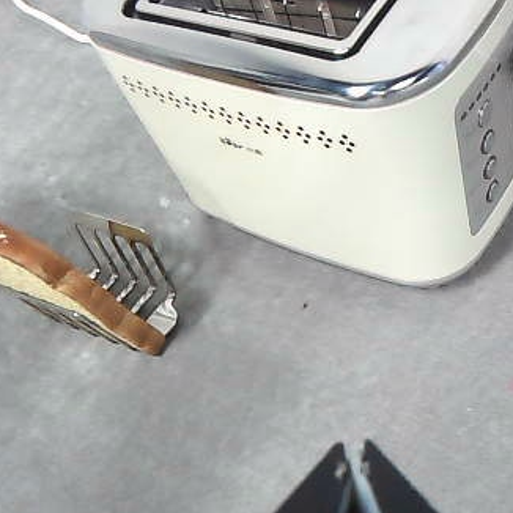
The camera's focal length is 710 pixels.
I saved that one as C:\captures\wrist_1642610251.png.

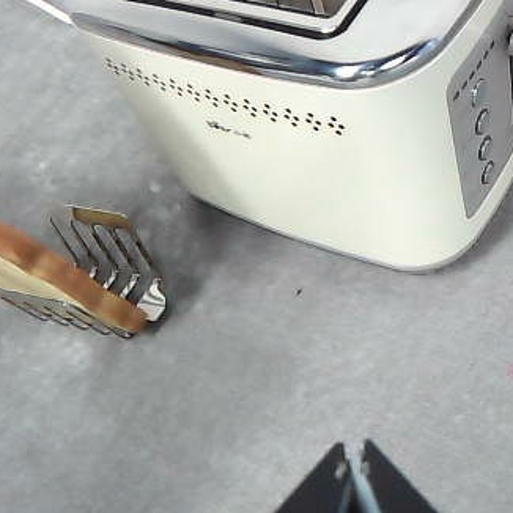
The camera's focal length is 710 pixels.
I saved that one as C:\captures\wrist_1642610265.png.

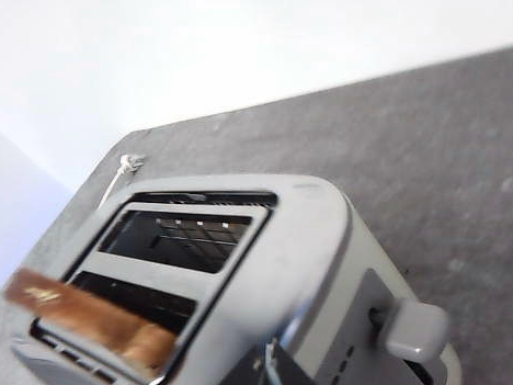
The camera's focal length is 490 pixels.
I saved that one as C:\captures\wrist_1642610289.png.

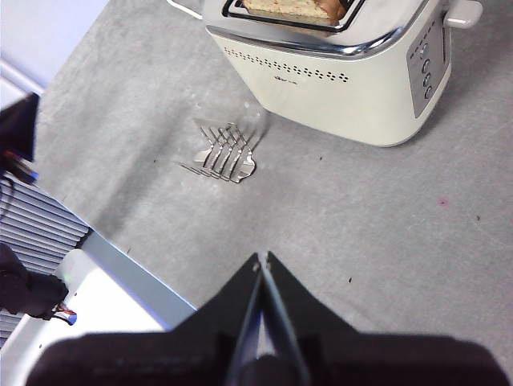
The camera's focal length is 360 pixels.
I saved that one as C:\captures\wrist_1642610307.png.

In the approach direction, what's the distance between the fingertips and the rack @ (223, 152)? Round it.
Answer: About 43cm
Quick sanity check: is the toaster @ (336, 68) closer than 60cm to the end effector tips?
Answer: Yes
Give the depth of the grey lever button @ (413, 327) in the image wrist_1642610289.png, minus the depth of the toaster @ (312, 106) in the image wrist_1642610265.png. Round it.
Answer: -13cm
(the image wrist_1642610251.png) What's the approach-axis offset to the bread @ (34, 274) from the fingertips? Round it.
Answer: About 26cm
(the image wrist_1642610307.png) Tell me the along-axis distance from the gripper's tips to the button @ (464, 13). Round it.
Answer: About 25cm
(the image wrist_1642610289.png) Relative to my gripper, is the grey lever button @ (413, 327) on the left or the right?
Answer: Right
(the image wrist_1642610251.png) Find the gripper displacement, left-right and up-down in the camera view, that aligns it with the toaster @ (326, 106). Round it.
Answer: 1cm to the left, 5cm up
